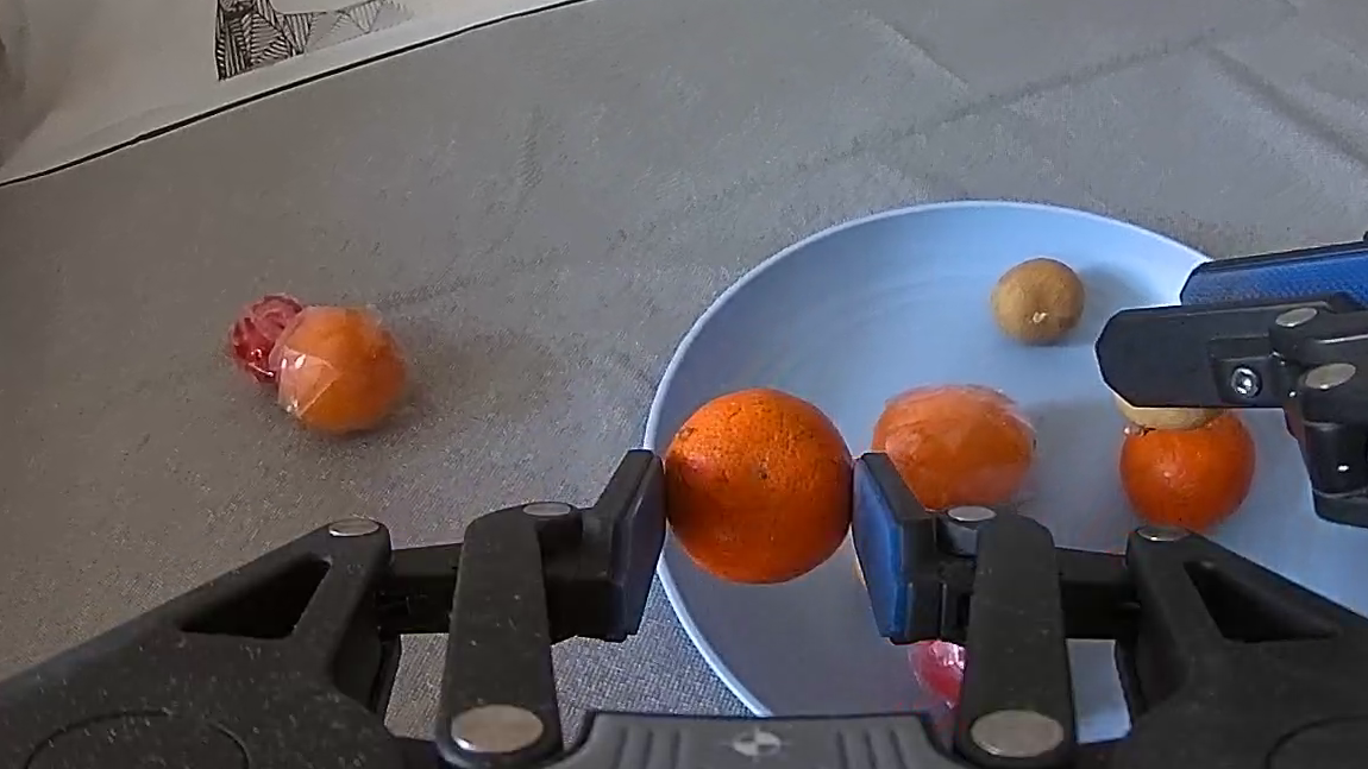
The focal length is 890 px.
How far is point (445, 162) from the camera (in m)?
0.365
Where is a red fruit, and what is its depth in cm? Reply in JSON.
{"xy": [262, 321], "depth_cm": 25.1}
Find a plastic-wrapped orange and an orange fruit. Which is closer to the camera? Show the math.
Plastic-wrapped orange: at (334, 359), depth ≈ 23.3 cm
Orange fruit: at (758, 472), depth ≈ 14.0 cm
Compare the depths: 14.0 < 23.3
Answer: orange fruit
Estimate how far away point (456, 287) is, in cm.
30.4
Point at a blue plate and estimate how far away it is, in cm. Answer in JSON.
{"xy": [870, 310], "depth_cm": 27.5}
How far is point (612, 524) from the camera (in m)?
0.109
